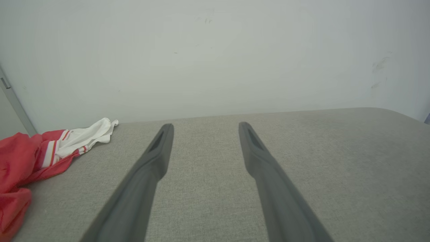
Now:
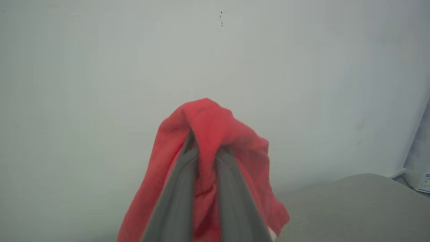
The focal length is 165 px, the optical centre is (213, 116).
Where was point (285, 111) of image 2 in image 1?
[290, 23]
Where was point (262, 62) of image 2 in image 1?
out of view
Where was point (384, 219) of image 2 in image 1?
[372, 120]
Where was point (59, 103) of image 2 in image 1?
out of view
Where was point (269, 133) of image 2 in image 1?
[272, 46]
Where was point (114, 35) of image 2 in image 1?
out of view
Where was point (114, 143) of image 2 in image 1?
[128, 36]
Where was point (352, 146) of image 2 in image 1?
[356, 75]
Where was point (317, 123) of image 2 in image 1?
[322, 43]
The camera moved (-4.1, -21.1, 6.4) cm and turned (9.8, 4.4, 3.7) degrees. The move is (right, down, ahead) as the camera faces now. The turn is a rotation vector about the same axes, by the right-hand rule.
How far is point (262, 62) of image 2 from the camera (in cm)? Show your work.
Same point in image 1: out of view, so can't triangulate
Estimated depth ~ 48.3 cm
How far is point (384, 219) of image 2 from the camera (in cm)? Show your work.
Same point in image 1: (372, 120)
Lens distortion: too large to triangulate
Estimated depth ~ 39.6 cm
